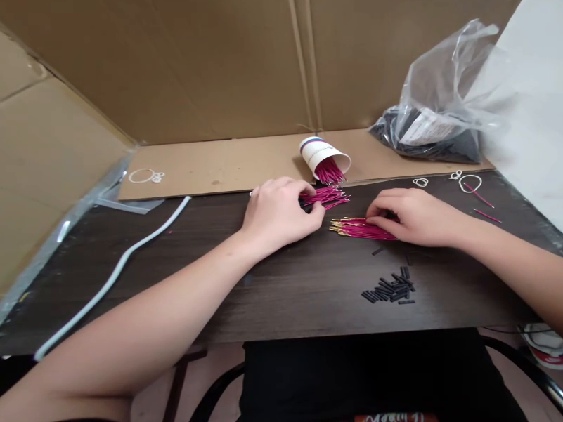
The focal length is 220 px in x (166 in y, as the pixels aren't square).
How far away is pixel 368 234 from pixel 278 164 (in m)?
0.260

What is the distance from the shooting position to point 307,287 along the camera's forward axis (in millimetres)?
292

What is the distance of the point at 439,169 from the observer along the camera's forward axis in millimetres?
382

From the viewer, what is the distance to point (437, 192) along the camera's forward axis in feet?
1.171

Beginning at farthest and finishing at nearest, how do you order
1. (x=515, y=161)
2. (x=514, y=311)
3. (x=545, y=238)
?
(x=515, y=161), (x=545, y=238), (x=514, y=311)

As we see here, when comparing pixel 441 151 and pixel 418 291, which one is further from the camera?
pixel 441 151

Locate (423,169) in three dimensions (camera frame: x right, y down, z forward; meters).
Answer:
(0.272, -0.107, 0.389)

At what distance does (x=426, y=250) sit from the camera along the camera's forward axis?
284 millimetres

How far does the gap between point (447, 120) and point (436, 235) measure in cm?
21.4

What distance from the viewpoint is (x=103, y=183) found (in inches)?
21.42

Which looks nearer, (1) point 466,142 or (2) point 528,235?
(2) point 528,235

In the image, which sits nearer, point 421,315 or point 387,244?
point 421,315

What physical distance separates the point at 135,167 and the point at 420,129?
1.791ft

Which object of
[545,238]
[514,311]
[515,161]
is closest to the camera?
[514,311]

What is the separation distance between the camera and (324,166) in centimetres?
40.8

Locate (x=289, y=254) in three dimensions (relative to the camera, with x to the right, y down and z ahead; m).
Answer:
(0.012, 0.087, 0.337)

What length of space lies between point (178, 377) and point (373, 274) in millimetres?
975

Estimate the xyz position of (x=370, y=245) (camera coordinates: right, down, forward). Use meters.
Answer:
(0.132, 0.069, 0.311)

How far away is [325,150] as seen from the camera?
37.2cm

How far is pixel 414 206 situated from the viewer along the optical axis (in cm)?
24.1

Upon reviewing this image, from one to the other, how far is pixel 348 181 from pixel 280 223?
19.5 cm

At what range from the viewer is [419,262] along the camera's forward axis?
0.275m

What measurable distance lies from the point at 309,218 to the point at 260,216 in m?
0.066
